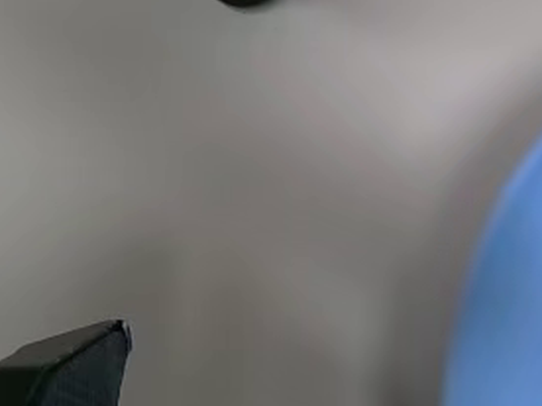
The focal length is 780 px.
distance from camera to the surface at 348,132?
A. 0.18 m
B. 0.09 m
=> A.
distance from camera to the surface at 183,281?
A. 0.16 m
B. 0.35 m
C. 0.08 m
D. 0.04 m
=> A.
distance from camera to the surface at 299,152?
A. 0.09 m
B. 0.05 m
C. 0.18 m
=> C.
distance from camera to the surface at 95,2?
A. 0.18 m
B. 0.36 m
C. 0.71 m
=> A.
